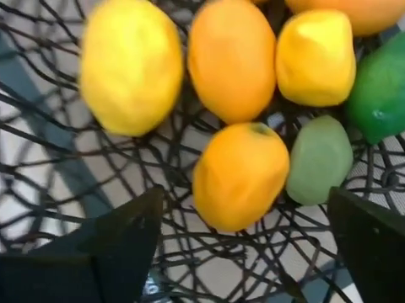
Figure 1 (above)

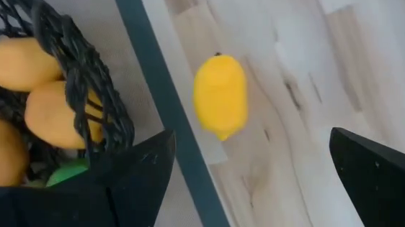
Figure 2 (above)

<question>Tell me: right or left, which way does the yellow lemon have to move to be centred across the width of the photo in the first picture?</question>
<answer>left</answer>
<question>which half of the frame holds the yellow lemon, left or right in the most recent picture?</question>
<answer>left</answer>
